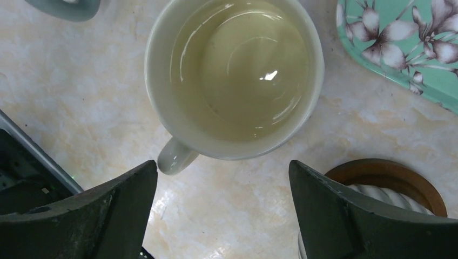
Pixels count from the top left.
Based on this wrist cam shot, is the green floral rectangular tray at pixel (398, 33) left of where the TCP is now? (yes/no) no
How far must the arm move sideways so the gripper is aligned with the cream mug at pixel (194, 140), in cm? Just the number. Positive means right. -1.5
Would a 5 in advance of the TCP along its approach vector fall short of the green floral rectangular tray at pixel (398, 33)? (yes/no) no
